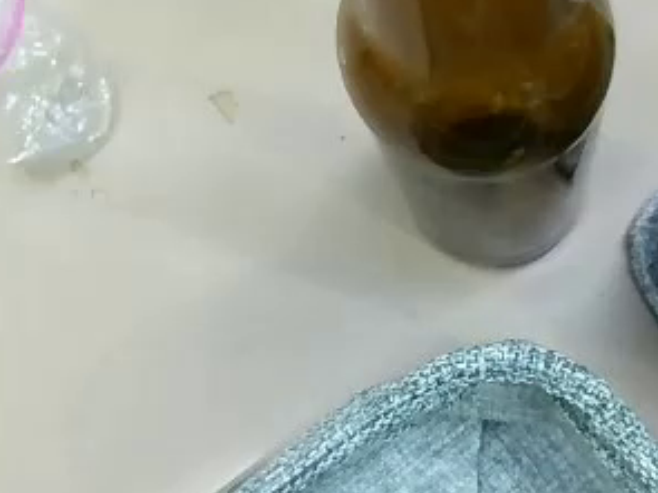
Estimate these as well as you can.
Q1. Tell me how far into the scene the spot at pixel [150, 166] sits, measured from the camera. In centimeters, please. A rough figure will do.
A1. The camera is 28 cm from the spot at pixel [150, 166].

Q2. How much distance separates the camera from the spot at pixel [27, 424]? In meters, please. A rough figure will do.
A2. Roughly 0.27 m from the viewpoint.

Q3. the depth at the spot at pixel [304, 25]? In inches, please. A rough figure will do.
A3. 11 in, roughly.

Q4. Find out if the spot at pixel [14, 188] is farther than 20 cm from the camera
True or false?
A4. True.

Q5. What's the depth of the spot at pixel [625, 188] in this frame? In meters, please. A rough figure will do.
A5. I'd estimate 0.25 m.

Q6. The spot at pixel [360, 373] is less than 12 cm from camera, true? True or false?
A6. False.

